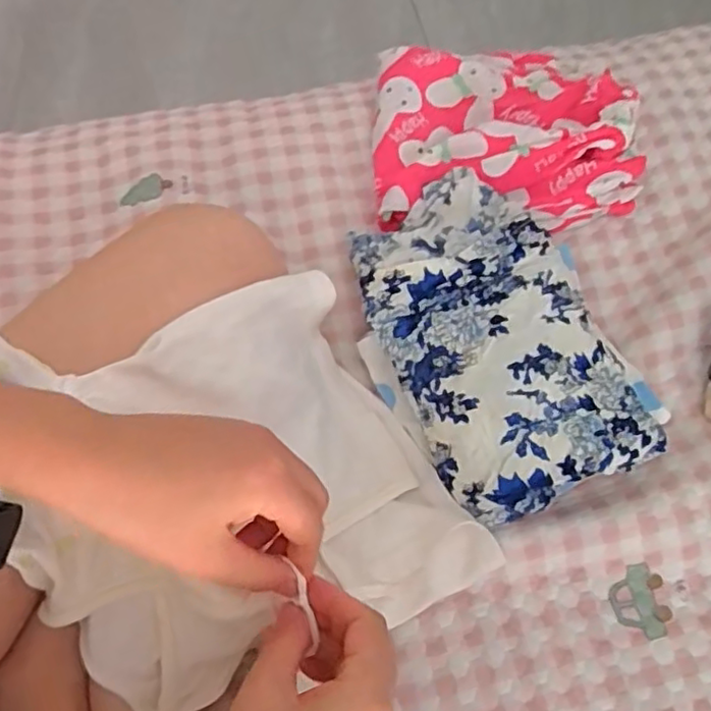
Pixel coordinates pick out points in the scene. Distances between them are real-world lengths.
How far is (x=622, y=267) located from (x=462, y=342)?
0.190 meters

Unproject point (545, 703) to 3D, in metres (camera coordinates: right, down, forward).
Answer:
(0.118, 0.216, 0.403)

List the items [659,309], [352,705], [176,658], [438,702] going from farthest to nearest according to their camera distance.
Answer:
[659,309]
[438,702]
[176,658]
[352,705]

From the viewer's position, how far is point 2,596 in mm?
359

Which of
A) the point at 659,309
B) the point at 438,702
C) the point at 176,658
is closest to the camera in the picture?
the point at 176,658

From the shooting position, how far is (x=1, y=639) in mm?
371

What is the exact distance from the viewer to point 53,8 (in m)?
1.248

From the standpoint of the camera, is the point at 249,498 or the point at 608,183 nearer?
the point at 249,498

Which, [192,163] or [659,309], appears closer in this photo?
[659,309]

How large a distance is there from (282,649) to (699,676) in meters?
0.290

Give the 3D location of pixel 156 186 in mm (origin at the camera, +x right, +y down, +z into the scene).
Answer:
(-156, -131, 535)

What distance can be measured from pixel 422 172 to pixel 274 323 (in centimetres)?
18.4

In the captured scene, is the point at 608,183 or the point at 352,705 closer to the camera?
the point at 352,705

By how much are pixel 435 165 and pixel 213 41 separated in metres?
0.933

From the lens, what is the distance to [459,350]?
1.396 feet

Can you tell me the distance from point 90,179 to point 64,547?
316 mm

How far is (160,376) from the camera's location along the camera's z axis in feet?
1.177

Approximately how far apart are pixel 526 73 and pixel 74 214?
0.389 m

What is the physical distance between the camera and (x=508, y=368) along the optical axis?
0.411 meters

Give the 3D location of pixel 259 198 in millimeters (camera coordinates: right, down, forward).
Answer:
(-76, -123, 539)

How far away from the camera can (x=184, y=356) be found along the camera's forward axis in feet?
1.209

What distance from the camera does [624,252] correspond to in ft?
1.774

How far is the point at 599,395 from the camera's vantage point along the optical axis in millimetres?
411
